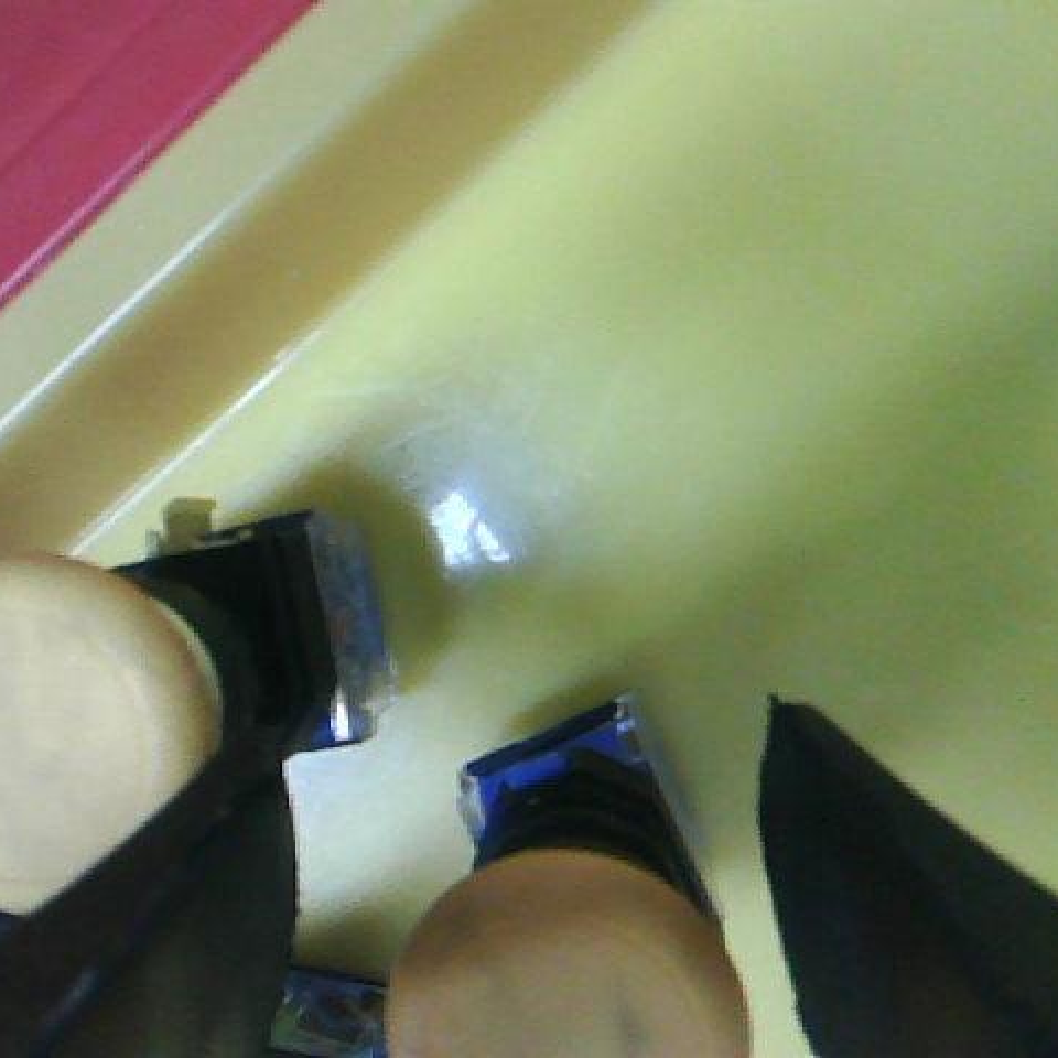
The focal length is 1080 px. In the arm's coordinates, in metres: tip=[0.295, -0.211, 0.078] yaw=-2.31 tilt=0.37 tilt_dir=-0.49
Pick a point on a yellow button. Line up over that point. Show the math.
Yellow button: pixel (567, 929)
Spot straight below the gripper: (578, 694)
Offset right in the picture ≈ 0.003 m
Offset up in the picture ≈ -0.011 m
Picture right, in the arm's axes = (cos(yaw), sin(yaw)) = (cos(-2.31), sin(-2.31)) = (-0.674, -0.739)
Picture up, in the arm's axes = (-sin(yaw), cos(yaw)) = (0.739, -0.674)
Move = offset right × picture right + offset up × picture up = 0.003 × (-0.674, -0.739) + (-0.011) × (0.739, -0.674) = (-0.010, 0.005) m
Goal = tip + move = (0.295, -0.211) + (-0.010, 0.005) = (0.285, -0.206) m
Distance to move = √((-0.010)² + 0.005²) = 0.011 m
Lined up before moving (within 0.02 m)? 0.011 < 0.02, so yes
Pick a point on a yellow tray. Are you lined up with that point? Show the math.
Yellow tray: pixel (810, 331)
Spot straight below the gripper: (578, 694)
Offset right in the picture ≈ 0.039 m
Offset up in the picture ≈ 0.058 m
Picture right, in the arm's axes = (cos(yaw), sin(yaw)) = (cos(-2.31), sin(-2.31)) = (-0.674, -0.739)
Picture up, in the arm's axes = (-sin(yaw), cos(yaw)) = (0.739, -0.674)
Move = offset right × picture right + offset up × picture up = 0.039 × (-0.674, -0.739) + 0.058 × (0.739, -0.674) = (0.017, -0.068) m
Goal = tip + move = (0.295, -0.211) + (0.017, -0.068) = (0.312, -0.279) m
Distance to move = √(0.017² + (-0.068)²) = 0.070 m
Lined up (within 0.02 m)? 0.070 ≥ 0.02, so no
